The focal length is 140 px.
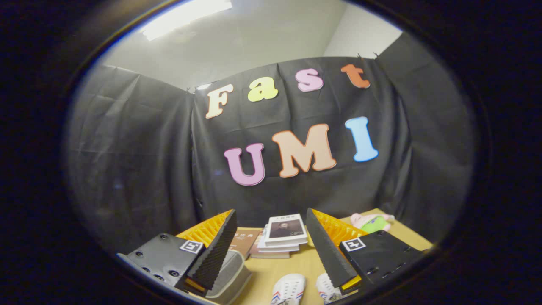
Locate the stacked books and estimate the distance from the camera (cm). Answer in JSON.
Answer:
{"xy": [282, 237], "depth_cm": 45.2}

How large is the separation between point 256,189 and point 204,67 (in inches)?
63.77

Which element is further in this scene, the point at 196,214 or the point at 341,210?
the point at 196,214

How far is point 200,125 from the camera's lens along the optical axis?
3.406ft

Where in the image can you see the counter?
[292, 264]

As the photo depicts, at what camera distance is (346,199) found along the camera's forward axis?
0.76 metres

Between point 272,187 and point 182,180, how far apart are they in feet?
2.22

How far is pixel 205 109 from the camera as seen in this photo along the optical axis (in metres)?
1.06

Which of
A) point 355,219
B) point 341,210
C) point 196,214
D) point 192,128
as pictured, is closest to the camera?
point 355,219

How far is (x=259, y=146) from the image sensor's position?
92.6cm

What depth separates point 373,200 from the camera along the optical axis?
69.7cm

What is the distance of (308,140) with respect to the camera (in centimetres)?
83.6

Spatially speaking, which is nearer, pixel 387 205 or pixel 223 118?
pixel 387 205

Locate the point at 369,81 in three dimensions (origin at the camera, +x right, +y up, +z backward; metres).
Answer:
(0.711, 0.655, -0.697)

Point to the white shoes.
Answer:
(289,290)

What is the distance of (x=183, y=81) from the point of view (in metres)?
1.16

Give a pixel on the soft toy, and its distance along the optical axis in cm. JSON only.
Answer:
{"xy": [372, 221], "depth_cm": 39.9}

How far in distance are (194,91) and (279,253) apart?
1642mm

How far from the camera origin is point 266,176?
3.004ft

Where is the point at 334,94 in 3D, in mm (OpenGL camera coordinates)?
(411, 494, -783)

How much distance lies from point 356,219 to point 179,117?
4.815 feet
